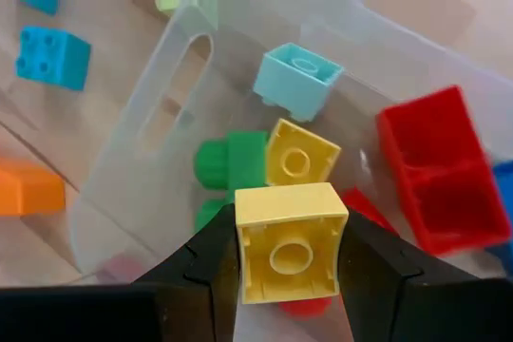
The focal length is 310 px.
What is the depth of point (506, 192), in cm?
12.8
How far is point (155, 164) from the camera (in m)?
0.20
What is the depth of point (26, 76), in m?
0.19
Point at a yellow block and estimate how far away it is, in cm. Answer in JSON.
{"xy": [292, 217], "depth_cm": 8.7}
